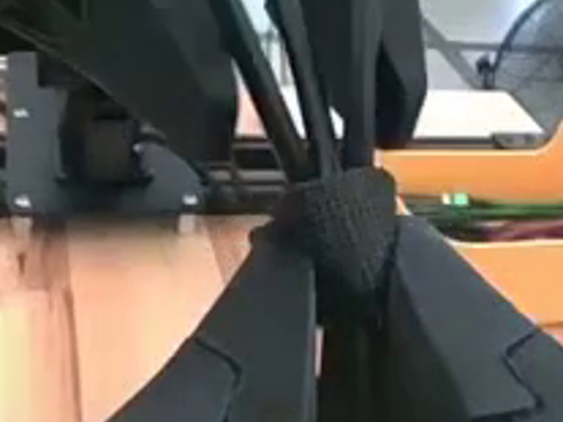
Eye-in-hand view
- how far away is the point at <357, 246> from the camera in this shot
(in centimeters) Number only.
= 9.6
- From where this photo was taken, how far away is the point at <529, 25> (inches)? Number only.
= 87.9
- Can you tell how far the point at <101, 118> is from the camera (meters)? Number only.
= 0.553
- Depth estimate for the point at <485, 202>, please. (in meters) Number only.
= 0.604
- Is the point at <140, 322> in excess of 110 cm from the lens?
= No
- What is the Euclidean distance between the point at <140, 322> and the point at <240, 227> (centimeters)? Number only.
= 11.4
